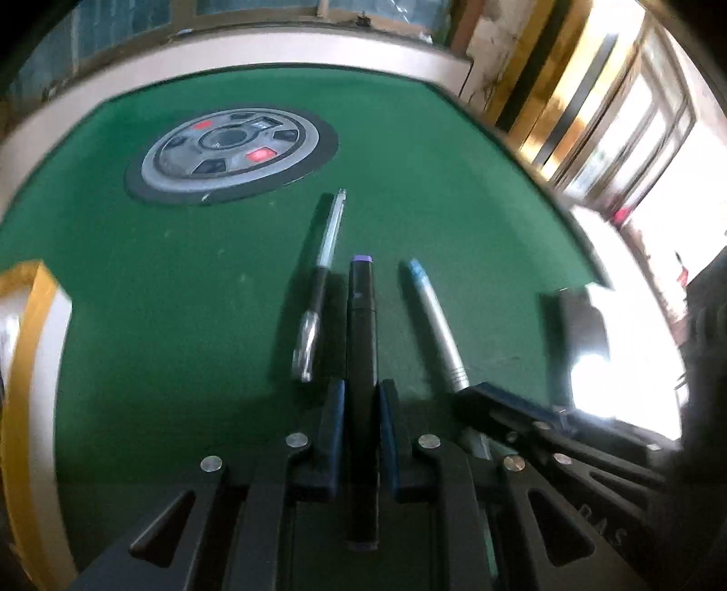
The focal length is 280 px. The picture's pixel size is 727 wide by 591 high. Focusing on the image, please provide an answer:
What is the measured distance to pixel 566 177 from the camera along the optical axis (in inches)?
67.57

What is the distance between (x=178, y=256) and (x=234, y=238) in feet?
0.14

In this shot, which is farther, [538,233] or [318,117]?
[318,117]

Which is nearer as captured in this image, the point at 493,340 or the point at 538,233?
the point at 493,340

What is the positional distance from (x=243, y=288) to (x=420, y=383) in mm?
115

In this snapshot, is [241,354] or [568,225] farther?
[568,225]

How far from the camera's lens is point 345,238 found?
188 mm

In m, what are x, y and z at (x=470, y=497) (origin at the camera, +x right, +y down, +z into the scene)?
(0.025, 0.042, 0.050)

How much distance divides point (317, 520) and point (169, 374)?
10.4 centimetres

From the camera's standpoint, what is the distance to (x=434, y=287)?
0.18 meters

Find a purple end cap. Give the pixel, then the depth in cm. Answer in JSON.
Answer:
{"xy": [363, 258], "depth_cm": 15.8}

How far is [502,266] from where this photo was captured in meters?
0.21

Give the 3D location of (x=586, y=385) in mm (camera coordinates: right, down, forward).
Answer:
(173, 55, 155)

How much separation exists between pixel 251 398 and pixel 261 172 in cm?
18.6

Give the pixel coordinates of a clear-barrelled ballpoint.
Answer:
[320, 282]

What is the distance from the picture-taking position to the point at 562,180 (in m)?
1.78

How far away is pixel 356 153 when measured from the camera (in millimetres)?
251

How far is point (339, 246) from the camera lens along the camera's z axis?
0.18 meters

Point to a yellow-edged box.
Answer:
[34,341]

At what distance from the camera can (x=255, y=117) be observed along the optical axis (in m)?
0.27
